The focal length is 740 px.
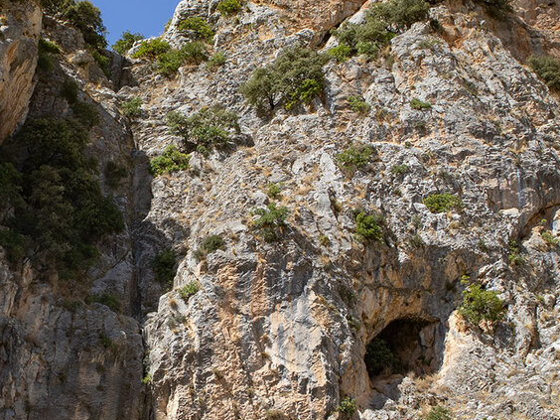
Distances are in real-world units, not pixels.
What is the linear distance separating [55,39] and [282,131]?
1333 cm

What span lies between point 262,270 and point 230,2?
18.0 metres

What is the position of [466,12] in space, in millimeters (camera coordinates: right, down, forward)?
(7820, -8579, 33577)

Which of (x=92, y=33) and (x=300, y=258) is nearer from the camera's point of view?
(x=300, y=258)

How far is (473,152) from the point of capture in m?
28.8

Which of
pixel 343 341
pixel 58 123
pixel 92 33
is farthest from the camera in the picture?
pixel 92 33

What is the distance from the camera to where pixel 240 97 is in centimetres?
3286

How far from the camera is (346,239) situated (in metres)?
26.3

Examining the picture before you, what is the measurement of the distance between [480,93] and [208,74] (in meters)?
12.0

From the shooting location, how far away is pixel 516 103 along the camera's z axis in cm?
3068

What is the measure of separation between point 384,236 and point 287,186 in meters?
3.95

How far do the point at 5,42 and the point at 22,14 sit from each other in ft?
6.64

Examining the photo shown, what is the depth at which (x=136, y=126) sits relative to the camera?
33788 millimetres

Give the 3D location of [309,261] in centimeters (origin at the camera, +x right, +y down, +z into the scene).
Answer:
(87, 169, 2526)

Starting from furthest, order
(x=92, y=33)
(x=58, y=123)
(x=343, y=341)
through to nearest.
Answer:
1. (x=92, y=33)
2. (x=58, y=123)
3. (x=343, y=341)

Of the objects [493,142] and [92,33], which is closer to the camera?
[493,142]

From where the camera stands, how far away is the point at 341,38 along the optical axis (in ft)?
108

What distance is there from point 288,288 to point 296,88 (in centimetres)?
1000

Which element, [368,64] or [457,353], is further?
[368,64]

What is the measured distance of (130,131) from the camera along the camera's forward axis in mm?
33562

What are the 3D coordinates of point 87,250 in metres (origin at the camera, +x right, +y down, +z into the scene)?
(-7.17, 1.54, 26.86)

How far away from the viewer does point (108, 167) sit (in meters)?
30.8

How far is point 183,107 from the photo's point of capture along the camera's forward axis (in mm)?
34049
